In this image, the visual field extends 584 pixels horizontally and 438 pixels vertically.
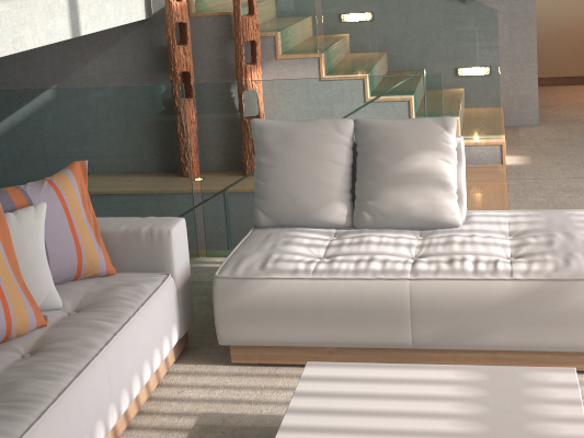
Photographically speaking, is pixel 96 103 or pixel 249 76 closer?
pixel 96 103

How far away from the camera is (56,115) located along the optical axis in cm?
536

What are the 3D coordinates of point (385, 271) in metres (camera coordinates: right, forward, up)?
(0.36, 3.82, -0.20)

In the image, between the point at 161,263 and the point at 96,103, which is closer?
the point at 161,263

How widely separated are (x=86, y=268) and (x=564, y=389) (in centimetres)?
188

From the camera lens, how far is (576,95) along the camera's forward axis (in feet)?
31.1

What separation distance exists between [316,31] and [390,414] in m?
4.47

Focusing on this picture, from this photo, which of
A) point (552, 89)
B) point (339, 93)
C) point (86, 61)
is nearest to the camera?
point (339, 93)

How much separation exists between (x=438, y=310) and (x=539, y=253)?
0.50m

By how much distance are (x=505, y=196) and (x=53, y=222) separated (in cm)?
330

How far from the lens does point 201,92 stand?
515cm

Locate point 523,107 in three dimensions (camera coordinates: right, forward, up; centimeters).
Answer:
(198, 824, 95)

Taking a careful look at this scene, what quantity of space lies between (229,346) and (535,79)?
15.9ft

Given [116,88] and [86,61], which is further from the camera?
[86,61]

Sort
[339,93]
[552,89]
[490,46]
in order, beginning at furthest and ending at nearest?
[552,89] → [490,46] → [339,93]

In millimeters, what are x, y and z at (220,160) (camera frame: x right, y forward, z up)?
(-386, 5242, 318)

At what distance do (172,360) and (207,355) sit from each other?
0.56 feet

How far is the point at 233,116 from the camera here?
16.9 feet

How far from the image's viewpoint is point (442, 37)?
22.6 ft

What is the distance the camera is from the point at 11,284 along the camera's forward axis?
3378mm

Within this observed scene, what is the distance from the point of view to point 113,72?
7375 mm

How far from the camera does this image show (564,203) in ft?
19.6

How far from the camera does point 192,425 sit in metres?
3.60
